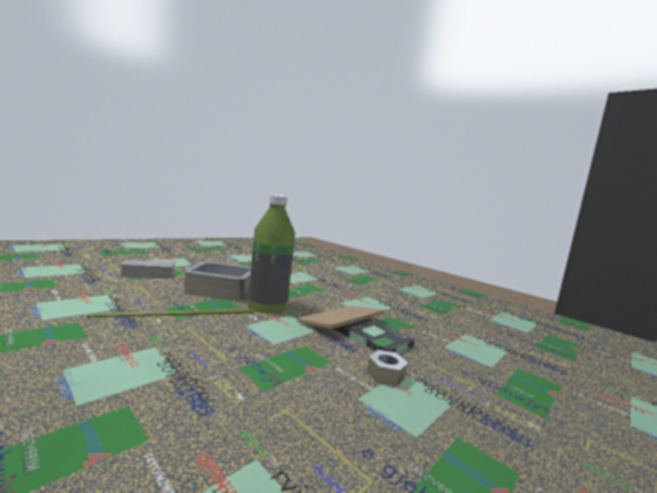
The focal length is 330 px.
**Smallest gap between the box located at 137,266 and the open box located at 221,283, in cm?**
5.4

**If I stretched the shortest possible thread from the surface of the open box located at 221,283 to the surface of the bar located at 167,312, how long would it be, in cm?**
4.6

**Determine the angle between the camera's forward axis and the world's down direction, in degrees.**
81

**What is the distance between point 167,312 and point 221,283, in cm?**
10.2

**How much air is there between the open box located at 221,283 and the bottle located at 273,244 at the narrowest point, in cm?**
1.4

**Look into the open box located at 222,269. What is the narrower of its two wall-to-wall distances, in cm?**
7.3

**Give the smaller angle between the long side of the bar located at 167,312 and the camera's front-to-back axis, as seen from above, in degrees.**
66

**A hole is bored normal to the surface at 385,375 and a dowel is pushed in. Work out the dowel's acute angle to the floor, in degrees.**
1

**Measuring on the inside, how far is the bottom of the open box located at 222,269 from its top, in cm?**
3.2

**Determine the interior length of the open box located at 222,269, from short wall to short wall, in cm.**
9.0

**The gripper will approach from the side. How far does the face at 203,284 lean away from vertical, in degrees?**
0

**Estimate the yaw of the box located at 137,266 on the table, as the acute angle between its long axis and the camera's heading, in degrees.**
70

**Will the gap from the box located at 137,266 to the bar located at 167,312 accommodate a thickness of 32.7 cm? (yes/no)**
No

